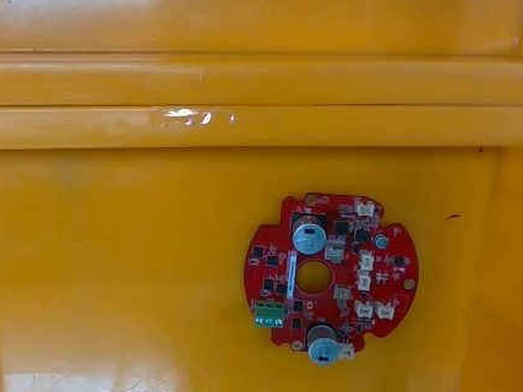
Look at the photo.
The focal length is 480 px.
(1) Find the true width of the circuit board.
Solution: approximately 0.086m
